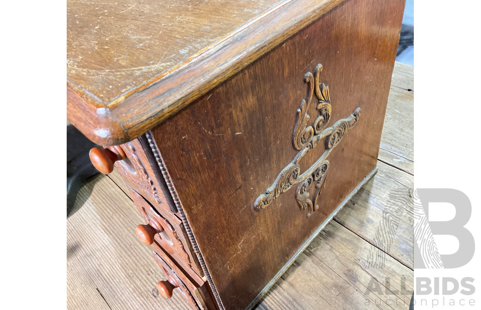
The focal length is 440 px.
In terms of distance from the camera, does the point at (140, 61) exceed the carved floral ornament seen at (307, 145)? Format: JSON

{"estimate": false}

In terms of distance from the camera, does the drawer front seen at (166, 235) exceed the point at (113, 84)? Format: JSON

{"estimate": true}

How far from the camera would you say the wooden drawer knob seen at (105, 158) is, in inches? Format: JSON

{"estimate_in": 21}

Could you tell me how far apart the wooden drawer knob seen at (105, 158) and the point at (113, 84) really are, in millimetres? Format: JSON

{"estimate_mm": 113}

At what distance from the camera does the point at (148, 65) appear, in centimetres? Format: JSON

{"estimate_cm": 47}

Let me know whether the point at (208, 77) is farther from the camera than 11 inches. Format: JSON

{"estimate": true}

